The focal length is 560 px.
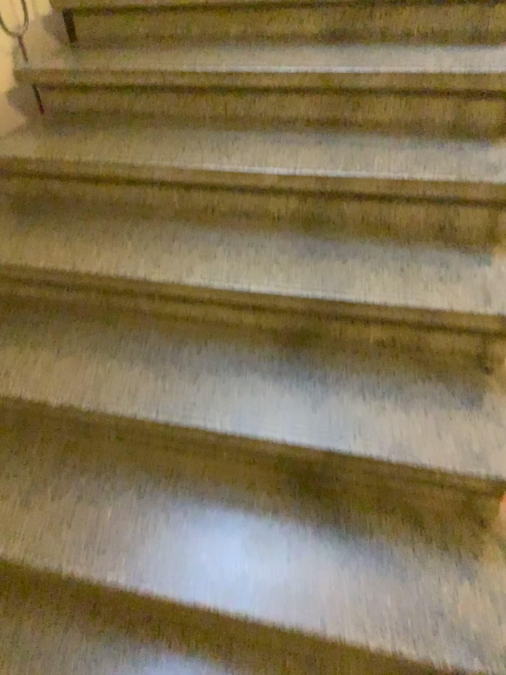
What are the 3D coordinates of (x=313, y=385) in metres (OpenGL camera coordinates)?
(0.14, -0.13, -1.31)

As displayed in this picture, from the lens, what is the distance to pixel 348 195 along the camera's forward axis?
147 cm

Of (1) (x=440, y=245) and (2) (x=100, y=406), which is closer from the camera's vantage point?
(2) (x=100, y=406)

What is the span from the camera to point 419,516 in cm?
122

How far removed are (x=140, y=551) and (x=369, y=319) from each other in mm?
725

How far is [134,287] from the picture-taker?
4.92 ft

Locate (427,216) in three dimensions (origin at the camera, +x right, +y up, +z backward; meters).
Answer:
(0.44, 0.29, -1.43)

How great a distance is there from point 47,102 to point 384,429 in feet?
5.11

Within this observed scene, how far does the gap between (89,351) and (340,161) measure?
840mm

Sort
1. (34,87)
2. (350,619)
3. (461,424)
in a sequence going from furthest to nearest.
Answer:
(34,87)
(461,424)
(350,619)

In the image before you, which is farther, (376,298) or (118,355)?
(118,355)

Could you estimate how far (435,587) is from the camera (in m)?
1.09

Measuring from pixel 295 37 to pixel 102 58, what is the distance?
649 mm

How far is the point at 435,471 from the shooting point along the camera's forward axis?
3.65 ft

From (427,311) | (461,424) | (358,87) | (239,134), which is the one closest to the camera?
(461,424)

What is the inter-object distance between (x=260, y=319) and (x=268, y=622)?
67cm

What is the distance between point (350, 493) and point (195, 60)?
55.8 inches

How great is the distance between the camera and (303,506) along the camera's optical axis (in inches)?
49.3

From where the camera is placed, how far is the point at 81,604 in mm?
1258

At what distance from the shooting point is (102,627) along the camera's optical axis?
1.24 metres

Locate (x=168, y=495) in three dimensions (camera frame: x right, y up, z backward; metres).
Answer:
(-0.19, -0.38, -1.30)

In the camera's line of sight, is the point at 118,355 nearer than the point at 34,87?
Yes

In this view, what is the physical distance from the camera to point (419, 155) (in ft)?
4.98
